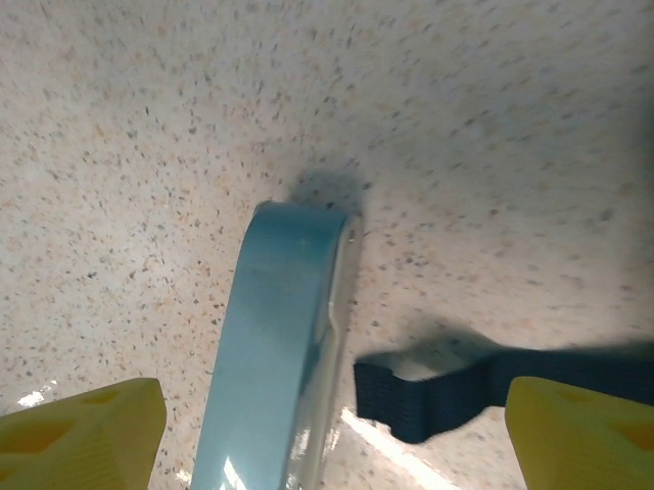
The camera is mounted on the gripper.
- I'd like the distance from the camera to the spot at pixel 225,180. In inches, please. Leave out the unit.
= 7.6
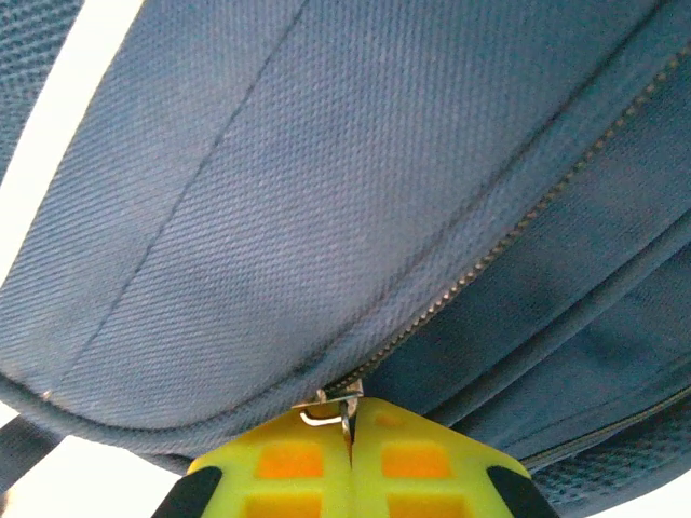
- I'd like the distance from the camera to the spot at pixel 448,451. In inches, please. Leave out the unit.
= 2.7
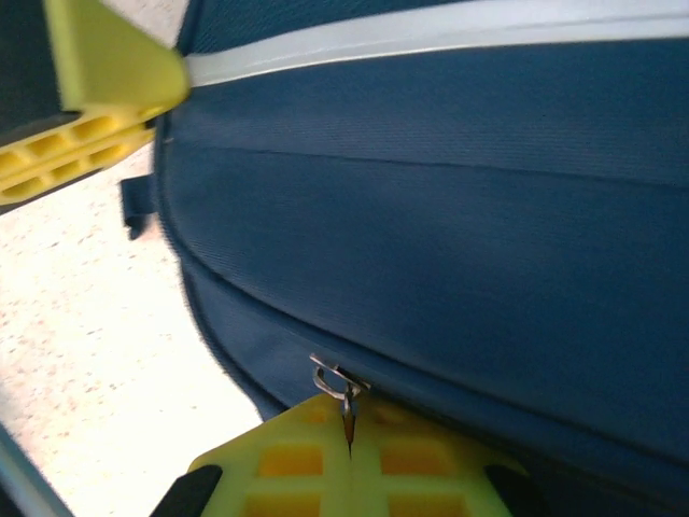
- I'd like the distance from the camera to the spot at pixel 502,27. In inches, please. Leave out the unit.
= 2.7
